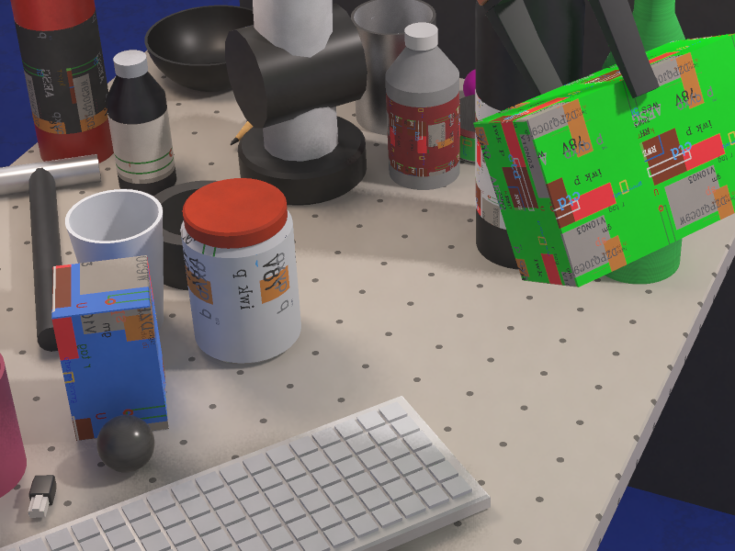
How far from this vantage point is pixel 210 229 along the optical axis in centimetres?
119.2

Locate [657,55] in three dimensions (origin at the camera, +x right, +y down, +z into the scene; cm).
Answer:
(18.2, -13.8, 97.8)

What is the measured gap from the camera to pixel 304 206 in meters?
1.450

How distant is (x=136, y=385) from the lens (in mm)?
1173

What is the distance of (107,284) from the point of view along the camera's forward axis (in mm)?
1157

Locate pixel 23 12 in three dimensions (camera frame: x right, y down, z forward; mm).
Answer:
(-316, -242, 1428)

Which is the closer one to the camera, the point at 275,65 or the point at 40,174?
the point at 275,65

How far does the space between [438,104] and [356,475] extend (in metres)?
0.418

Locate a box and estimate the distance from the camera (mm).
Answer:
[616,163], 929 mm

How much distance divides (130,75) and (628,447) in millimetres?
571

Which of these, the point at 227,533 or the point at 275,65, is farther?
the point at 275,65

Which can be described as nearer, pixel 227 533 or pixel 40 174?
pixel 227 533

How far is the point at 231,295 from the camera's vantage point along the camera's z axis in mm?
1216

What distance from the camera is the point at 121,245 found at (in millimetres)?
1224

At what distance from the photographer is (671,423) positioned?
78.40 inches

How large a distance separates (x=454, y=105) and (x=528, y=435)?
0.375 m

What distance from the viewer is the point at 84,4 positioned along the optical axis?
4.716 feet

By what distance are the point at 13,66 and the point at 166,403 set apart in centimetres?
205.8

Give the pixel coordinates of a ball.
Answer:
(125, 444)
